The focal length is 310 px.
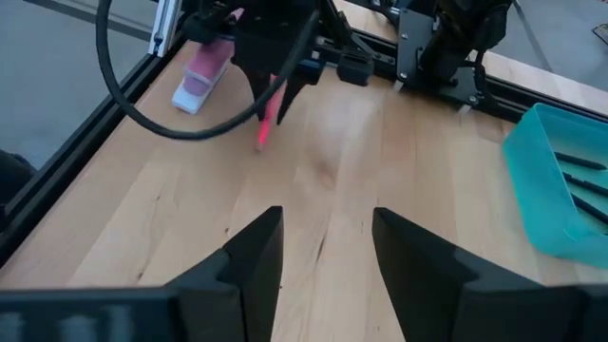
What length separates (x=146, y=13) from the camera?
161.9 cm

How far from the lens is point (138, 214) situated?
27.3cm

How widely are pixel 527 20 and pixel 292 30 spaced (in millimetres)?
3523

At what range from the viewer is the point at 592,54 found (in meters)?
2.68

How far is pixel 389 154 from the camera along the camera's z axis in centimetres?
37.8

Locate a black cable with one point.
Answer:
(123, 102)

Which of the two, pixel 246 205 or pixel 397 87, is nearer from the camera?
pixel 246 205

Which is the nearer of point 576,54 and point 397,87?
point 397,87

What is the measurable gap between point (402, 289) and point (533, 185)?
0.37m

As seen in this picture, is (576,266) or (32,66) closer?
(576,266)

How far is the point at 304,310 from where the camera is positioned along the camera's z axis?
10.17 inches

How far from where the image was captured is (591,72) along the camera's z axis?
2.49m

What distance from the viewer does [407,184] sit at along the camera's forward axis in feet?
1.17

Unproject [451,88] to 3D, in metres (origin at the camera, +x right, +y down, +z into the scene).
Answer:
(0.214, -0.119, 0.445)

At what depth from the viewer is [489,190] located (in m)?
0.38

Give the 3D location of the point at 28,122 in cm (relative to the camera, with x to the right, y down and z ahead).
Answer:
(-100.9, -18.1, 112.3)

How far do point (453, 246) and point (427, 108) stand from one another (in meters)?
0.41
